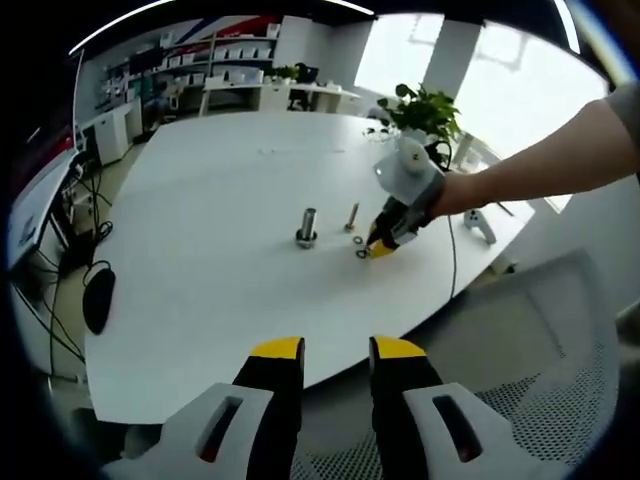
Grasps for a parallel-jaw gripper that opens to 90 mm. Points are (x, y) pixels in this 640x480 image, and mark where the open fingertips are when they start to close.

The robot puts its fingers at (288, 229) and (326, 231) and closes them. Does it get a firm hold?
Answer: Yes

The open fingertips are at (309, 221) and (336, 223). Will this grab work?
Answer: No

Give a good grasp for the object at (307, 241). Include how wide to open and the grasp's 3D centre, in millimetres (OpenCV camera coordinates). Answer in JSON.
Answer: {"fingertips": [[295, 216], [320, 237]], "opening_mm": 59, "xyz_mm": [-43, -29, 335]}

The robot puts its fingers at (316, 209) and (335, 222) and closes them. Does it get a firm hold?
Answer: No

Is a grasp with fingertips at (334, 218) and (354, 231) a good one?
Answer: No

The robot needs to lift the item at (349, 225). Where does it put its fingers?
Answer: [[338, 216], [363, 221]]

